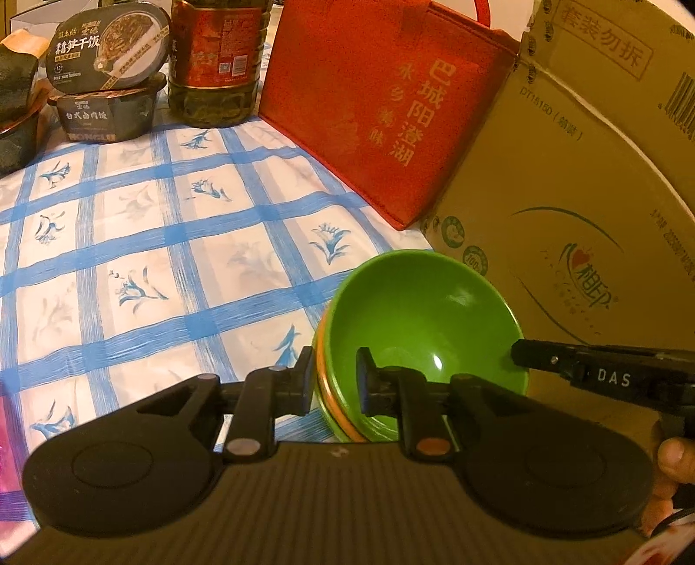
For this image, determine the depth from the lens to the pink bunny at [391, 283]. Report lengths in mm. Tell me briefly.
The camera can't see the pink bunny from here.
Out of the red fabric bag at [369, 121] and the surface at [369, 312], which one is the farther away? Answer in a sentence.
For the red fabric bag at [369, 121] versus the surface at [369, 312], the deeper object is the red fabric bag at [369, 121].
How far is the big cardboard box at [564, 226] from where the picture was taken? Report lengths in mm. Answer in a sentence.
From the lens, the big cardboard box at [564, 226] is about 250 mm away.
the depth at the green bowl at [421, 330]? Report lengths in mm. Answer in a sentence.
Seen from the camera, the green bowl at [421, 330] lies at a depth of 236 mm.
